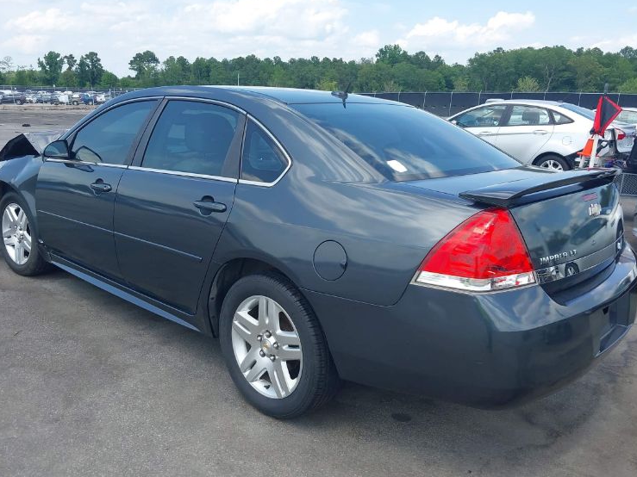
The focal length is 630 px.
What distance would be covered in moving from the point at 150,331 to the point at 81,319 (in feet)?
1.81

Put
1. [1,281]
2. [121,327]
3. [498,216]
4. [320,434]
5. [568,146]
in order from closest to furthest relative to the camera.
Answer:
[498,216], [320,434], [121,327], [1,281], [568,146]

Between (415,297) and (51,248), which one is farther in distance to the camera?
(51,248)

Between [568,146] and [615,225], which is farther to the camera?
[568,146]

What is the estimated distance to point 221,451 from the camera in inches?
111

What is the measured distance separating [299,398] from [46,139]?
144 inches

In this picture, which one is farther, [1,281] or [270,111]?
[1,281]

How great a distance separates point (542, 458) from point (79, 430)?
7.08ft

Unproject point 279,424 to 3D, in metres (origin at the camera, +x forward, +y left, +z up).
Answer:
(3.09, 0.19, -0.92)

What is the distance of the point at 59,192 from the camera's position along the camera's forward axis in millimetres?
4396

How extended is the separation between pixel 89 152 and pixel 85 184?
28cm

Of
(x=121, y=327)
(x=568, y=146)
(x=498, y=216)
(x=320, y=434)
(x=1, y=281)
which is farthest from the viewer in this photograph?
(x=568, y=146)

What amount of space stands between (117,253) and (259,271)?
4.17ft

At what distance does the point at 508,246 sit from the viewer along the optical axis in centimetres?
246

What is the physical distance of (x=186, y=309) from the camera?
11.5 ft

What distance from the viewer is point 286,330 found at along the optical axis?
9.92 feet

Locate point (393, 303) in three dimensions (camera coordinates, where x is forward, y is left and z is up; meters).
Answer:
(2.56, -0.31, -0.27)

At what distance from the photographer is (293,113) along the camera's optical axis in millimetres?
3263

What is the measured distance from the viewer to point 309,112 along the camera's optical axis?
3321 mm

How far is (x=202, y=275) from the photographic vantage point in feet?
10.9

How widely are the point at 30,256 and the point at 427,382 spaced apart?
3.72 m

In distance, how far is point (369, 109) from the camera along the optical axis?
3.69 m

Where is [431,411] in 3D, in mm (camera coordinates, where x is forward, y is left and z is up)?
(3278, -589, -902)
